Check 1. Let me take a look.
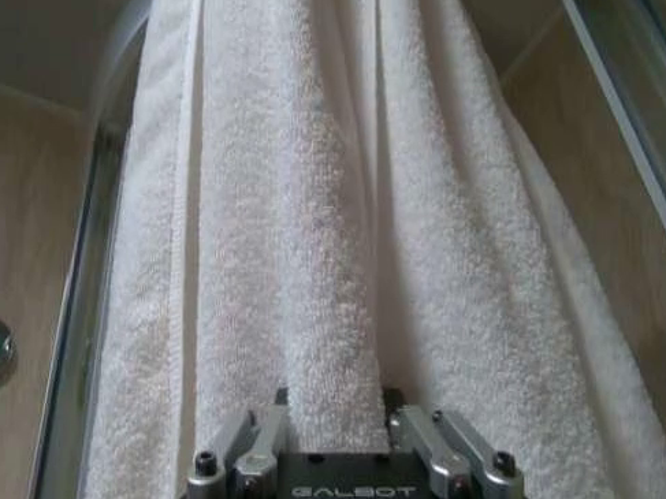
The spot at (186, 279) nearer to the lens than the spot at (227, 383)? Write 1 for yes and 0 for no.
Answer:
0
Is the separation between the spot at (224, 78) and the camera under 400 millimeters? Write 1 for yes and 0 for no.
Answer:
1
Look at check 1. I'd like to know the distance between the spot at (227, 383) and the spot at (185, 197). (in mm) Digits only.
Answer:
116
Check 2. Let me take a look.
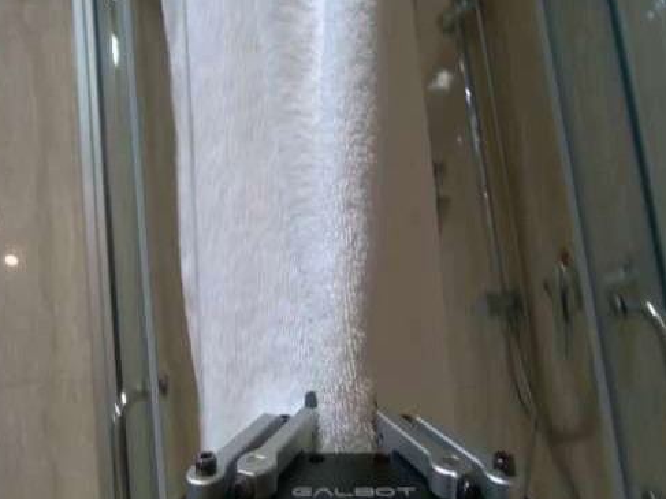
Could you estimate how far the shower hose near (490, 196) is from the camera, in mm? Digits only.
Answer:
1069
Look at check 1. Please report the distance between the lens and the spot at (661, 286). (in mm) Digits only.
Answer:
786
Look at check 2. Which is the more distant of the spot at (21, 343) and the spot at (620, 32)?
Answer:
spot at (21, 343)
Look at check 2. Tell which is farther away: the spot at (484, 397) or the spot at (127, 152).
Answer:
spot at (484, 397)
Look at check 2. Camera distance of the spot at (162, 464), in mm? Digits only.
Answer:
550
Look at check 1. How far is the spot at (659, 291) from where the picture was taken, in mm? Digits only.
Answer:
787
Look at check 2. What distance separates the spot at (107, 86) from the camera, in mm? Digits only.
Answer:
651
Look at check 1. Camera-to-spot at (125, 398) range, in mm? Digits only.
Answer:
231
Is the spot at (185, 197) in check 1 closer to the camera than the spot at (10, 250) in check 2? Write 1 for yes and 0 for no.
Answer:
1
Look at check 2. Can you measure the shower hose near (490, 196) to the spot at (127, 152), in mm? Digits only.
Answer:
802
